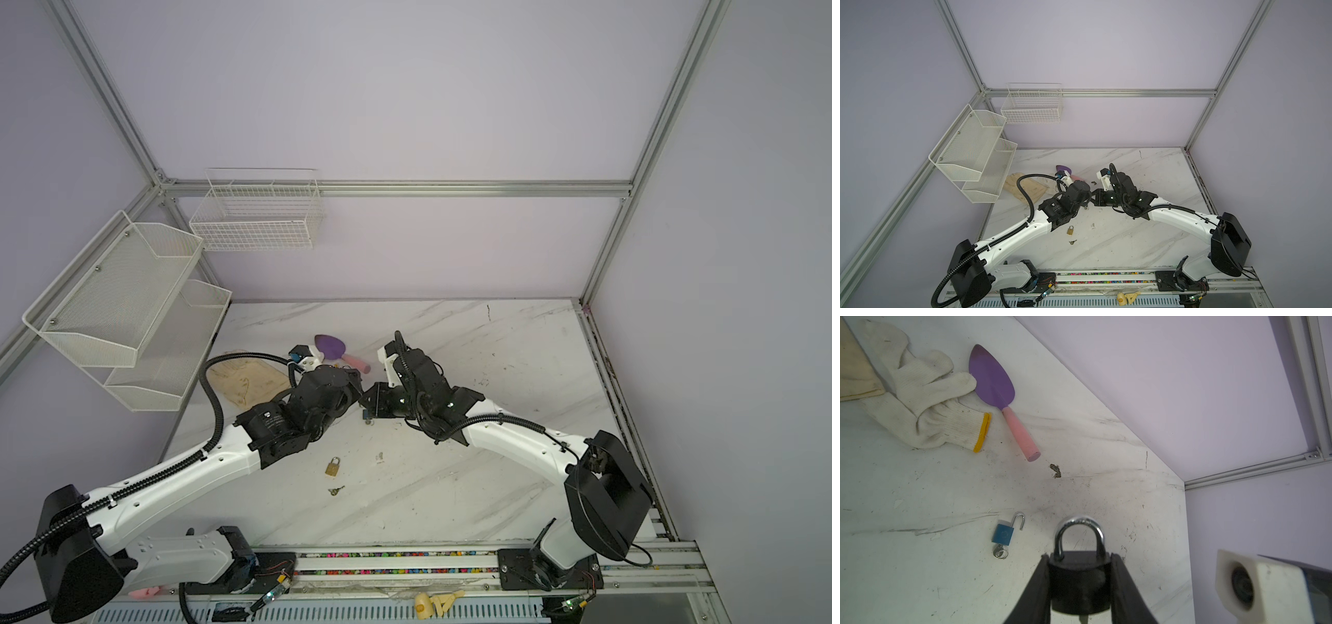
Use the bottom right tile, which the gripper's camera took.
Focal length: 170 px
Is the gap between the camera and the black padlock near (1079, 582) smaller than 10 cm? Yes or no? Yes
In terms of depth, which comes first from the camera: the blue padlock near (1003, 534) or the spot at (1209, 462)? The blue padlock near (1003, 534)
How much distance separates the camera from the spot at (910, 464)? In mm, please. 222 mm
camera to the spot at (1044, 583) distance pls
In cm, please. 7.6 cm
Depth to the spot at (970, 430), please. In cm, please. 27.0 cm
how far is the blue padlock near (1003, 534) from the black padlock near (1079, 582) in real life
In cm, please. 21.5 cm
